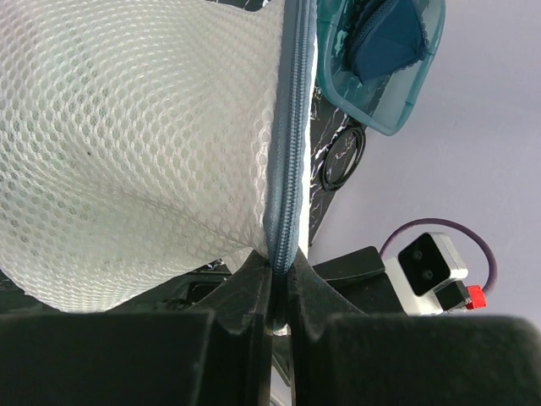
i need the depth for the point at (182, 60)
Use millimeters. Digits only. 135
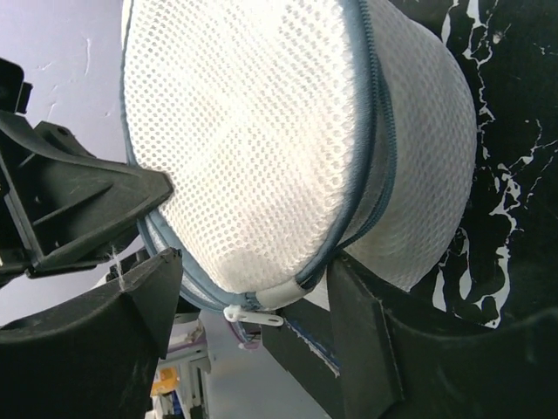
i need the depth for the point at (442, 331)
Use millimeters. Digits only. 67
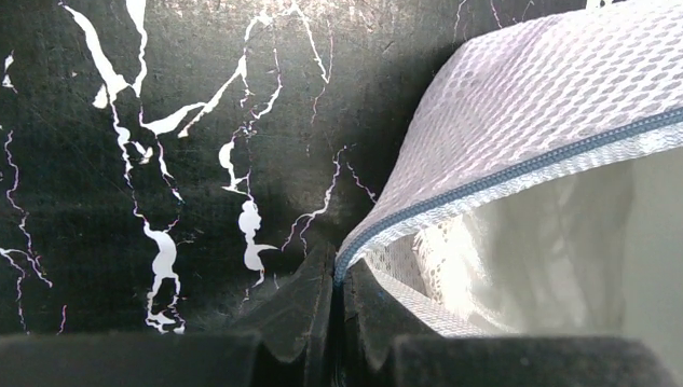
i need the depth for the point at (499, 60)
Use millimeters. Digits only. 136
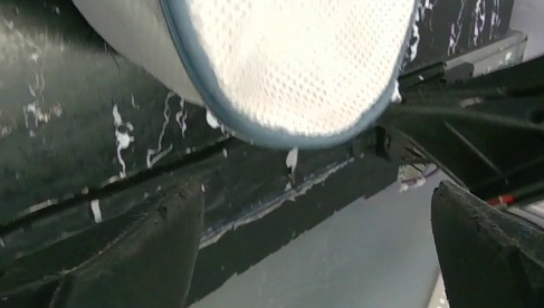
i need the depth for the point at (282, 0)
Use millimeters. Digits only. 158
